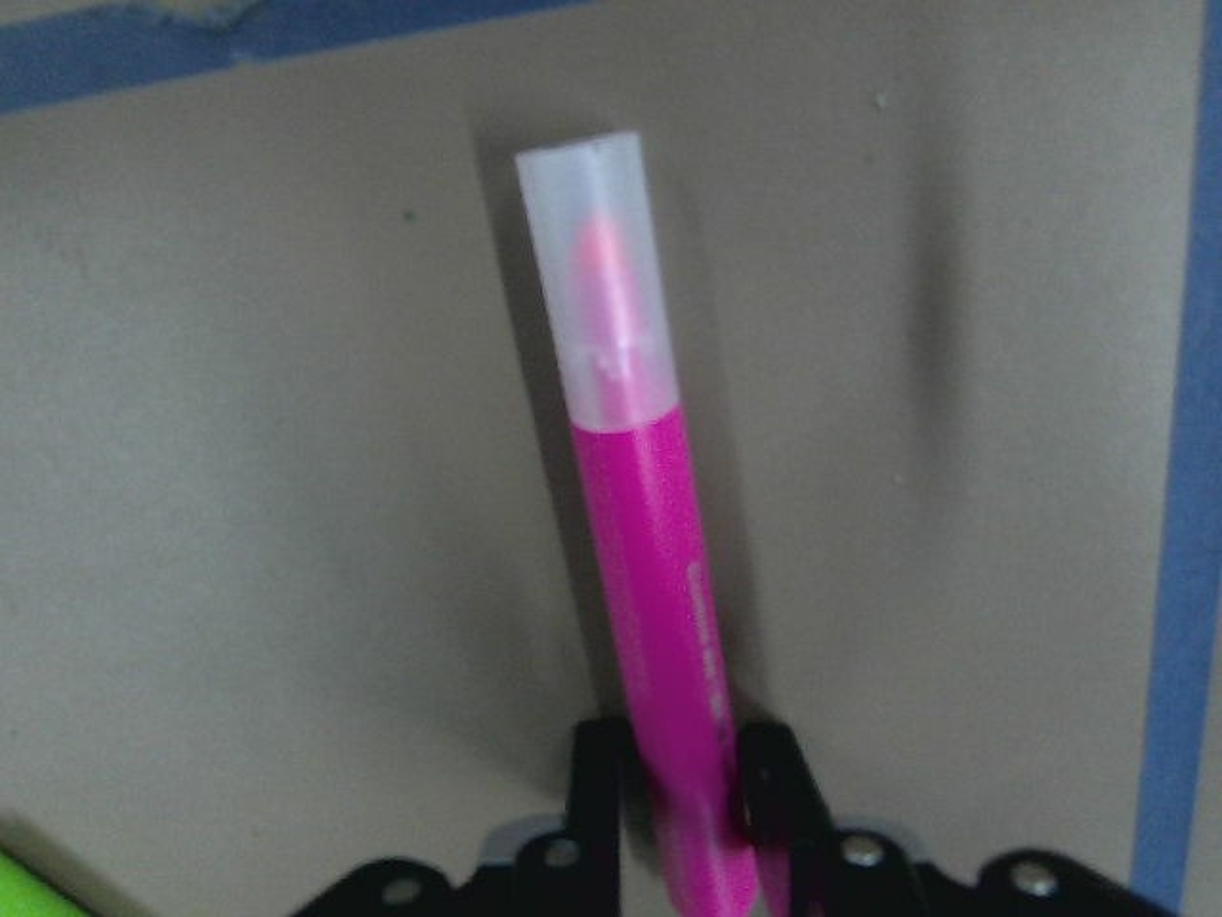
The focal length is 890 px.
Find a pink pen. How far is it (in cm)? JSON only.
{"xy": [583, 190], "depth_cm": 10.7}
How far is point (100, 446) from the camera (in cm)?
13.4
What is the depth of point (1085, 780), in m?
0.15
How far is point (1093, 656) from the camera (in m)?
0.14
